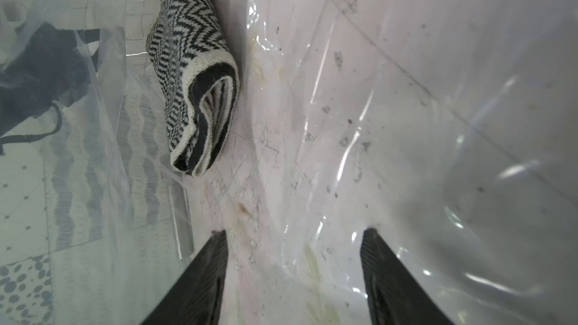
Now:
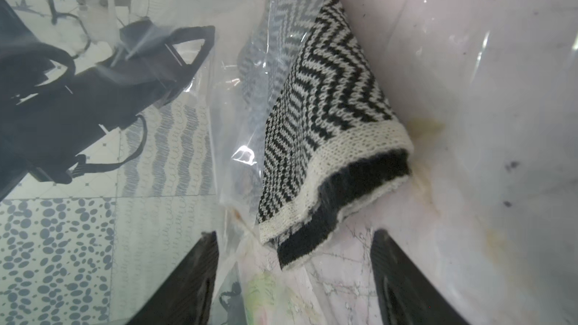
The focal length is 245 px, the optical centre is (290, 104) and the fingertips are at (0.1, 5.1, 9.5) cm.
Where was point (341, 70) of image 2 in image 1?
[204, 26]
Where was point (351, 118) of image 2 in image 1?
[207, 47]
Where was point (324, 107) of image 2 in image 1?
[191, 42]
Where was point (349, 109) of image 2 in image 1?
[207, 43]
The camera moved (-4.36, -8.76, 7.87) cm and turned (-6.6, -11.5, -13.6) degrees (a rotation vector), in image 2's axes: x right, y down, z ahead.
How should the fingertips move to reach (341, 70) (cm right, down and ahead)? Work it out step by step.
Same point in image 1: (204, 26)
Lens distortion: small, but non-square pixels can throw off triangulation
Depth by eye: about 14.1 cm
Right of the camera: about 2.9 cm
Down from the camera: about -1.8 cm
From the fingertips = (right, down, depth) - fingertips = (2.9, -1.8, 14.1) - (0.1, 5.1, 9.5) = (2.8, -6.9, 4.6) cm
Would closing now pinch that exact spot? no
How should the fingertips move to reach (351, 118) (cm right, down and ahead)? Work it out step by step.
Same point in image 1: (207, 47)
Lens distortion: small
Without the rotation = (207, 47) rotated by (6.6, 11.5, 13.6) degrees = (275, 7)
Parallax in y = 7 - 118 = -111 px
Pixels from centre = 7 - 104 = -97 px
Depth = (focal length * move down - pixels from centre * move ahead) / parallax = (245 * (-8.76) - (-97) * 7.87) / (-111) = (-2146.2 - (-763.39)) / (-111) = -1382.81 / (-111) = 12.5 cm
Right of the camera = (x - centre x) * depth / focal length = (351 - 290) * 12.5 / 245 = 3.1 cm
Down from the camera = (y - centre y) * depth / focal length = (118 - 104) * 12.5 / 245 = 0.7 cm
From the fingertips = (right, down, depth) - fingertips = (3.1, 0.7, 12.5) - (0.1, 5.1, 9.5) = (3.0, -4.4, 3.0) cm
Would closing now pinch that exact spot? no
